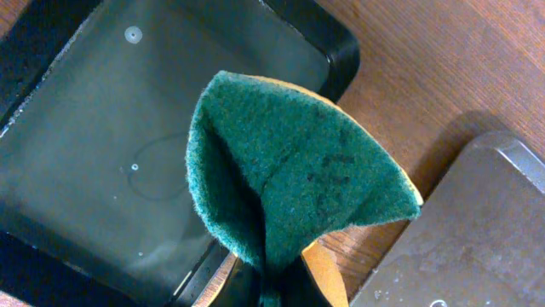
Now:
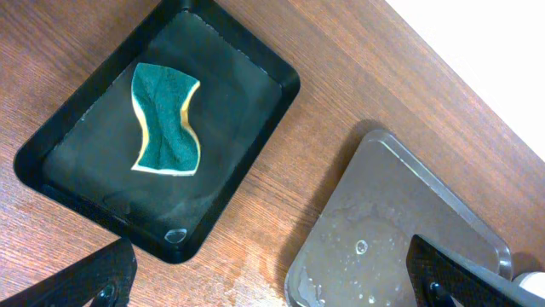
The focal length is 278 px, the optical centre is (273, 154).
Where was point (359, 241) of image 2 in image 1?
[435, 302]
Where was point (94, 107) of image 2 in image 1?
[24, 107]
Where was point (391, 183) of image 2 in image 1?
[502, 216]
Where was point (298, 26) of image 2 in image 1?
out of view
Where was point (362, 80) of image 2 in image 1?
[476, 40]
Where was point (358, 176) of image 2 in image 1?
[448, 205]
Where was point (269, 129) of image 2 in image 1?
hidden
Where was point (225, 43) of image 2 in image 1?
out of view
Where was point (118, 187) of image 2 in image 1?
[70, 224]
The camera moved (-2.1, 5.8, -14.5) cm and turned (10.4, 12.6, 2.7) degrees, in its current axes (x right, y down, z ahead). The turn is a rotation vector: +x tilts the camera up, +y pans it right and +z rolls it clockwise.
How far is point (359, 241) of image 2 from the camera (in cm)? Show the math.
Same point in image 1: (435, 302)
Lens distortion: small
With the camera's turn undone = (435, 302) rotated by (-10.4, -12.6, -2.7) degrees = (382, 347)
Parallax in y = 347 - 241 = 106 px
Pixels from centre = 347 - 154 = 193 px
Depth = (focal length × move down - pixels from centre × move ahead) / parallax = (278 × 5.8 - 193 × (-14.5)) / 106 = (1612.4 - (-2798.5)) / 106 = 4410.9 / 106 = 41.6 cm
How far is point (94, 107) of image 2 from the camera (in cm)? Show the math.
Same point in image 1: (24, 107)
Lens distortion: small
With the camera's turn undone = (24, 107) rotated by (-10.4, -12.6, -2.7) degrees = (-113, 169)
Parallax in x = -113 - 94 = -207 px
Pixels from centre = -113 - 273 = -386 px
Depth = (focal length × move right - pixels from centre × move ahead) / parallax = (278 × (-2.1) - (-386) × (-14.5)) / (-207) = (-583.8 - 5597) / (-207) = -6180.8 / (-207) = 29.9 cm
